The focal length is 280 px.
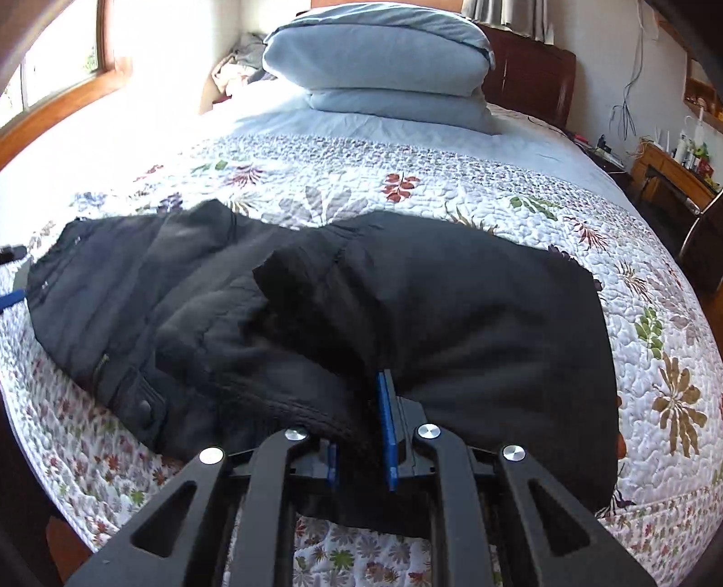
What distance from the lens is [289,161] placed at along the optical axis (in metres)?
0.462

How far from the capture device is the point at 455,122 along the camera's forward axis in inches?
27.37

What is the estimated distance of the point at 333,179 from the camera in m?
0.404

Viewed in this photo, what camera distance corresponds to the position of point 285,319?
140 mm

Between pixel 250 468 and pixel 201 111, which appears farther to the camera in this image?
pixel 201 111

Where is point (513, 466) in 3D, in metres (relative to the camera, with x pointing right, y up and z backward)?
(0.042, -0.047, -0.058)

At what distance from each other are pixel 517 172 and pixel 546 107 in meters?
1.332

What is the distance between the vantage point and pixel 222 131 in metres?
0.645

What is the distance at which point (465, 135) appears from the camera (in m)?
0.641

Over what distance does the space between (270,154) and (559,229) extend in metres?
0.528

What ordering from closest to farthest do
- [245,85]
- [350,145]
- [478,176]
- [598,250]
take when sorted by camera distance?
[598,250] < [478,176] < [350,145] < [245,85]

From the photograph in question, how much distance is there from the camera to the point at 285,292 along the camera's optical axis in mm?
142

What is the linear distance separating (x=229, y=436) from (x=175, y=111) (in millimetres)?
1918

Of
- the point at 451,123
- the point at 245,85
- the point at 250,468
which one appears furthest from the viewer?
the point at 245,85

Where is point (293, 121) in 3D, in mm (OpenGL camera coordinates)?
(-198, 511, -696)

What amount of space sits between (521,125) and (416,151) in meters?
0.771

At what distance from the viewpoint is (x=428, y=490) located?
64 mm

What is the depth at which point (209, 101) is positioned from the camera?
53.57 inches

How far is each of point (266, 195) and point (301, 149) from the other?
0.703 ft

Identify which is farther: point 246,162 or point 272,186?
point 246,162

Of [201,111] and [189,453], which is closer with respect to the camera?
[189,453]

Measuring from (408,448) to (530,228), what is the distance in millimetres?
339

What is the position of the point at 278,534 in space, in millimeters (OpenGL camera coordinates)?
(-18, -50, -40)
